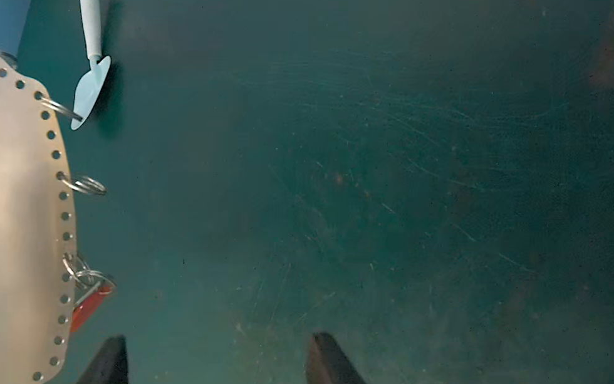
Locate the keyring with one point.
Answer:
(9, 227)

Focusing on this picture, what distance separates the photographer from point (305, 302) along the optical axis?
275mm

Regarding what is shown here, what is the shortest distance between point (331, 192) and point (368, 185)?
2.4 centimetres

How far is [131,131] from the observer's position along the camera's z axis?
408mm

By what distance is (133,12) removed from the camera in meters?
0.45

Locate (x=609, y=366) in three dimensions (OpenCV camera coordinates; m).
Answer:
(0.110, 0.059, 0.206)

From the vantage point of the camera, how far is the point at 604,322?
0.21 metres

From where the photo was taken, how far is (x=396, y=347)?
246 mm

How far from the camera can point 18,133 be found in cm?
17.6

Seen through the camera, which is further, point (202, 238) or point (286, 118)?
point (202, 238)

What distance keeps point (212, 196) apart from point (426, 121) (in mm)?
164

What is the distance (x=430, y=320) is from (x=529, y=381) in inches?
1.62

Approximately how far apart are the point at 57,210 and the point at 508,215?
0.21 meters

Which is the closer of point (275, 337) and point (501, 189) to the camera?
point (501, 189)

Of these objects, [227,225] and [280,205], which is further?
[227,225]

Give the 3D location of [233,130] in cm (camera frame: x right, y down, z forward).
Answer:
(-6.0, -4.6, 33.1)

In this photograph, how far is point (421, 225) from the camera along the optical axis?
0.811ft

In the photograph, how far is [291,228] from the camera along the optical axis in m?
0.29
